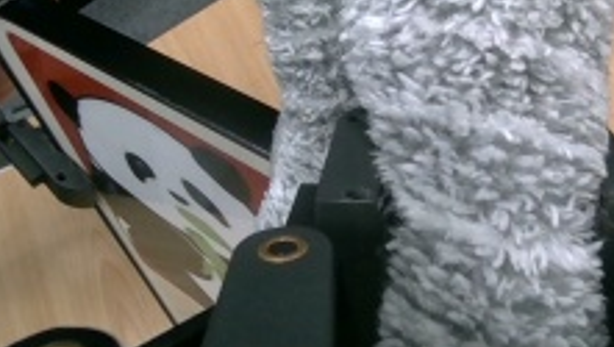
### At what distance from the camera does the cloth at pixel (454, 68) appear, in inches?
2.8 in

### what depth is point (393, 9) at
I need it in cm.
7.5 cm

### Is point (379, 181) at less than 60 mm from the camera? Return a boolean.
false

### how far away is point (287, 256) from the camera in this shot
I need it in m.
0.072 m

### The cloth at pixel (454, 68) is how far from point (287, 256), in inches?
1.2 in

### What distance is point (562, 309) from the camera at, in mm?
71 mm

